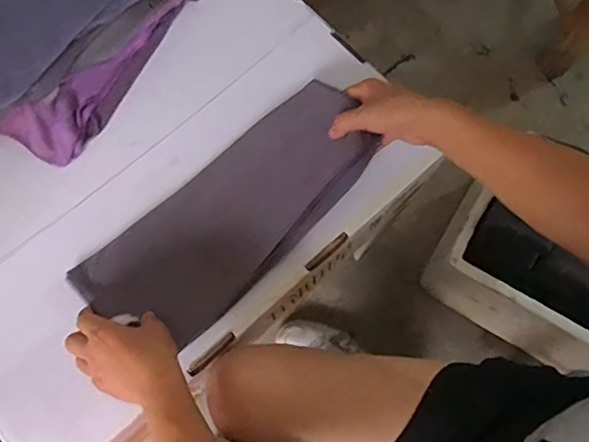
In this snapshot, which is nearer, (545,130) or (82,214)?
(82,214)

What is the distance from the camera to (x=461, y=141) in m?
0.521

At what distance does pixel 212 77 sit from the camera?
0.698m

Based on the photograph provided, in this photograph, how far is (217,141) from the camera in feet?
2.206

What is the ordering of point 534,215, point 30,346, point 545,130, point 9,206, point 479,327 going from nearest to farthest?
point 534,215
point 30,346
point 9,206
point 479,327
point 545,130

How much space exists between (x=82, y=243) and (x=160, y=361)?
0.206m

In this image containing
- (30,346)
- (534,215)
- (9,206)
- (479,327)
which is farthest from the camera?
(479,327)

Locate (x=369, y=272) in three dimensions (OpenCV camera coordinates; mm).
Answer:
(136, 93, 981)

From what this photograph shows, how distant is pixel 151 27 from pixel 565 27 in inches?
33.41

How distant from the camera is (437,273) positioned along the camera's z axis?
0.849m

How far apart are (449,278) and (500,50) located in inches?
21.72

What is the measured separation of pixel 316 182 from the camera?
63.3cm

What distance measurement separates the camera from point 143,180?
2.132ft

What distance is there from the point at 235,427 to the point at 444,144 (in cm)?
34.2

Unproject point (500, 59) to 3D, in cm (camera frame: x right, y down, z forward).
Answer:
(42.4, -33.3, 111.6)

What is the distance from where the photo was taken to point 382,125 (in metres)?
0.561

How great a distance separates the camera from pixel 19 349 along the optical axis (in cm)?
56.4

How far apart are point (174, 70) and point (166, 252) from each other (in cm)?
24.2

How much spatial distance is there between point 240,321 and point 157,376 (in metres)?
0.133

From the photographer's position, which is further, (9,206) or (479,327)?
(479,327)

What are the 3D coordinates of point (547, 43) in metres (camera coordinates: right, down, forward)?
(0.510, -0.359, 1.092)

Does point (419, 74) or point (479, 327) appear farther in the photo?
point (419, 74)

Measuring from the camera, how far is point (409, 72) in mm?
1160
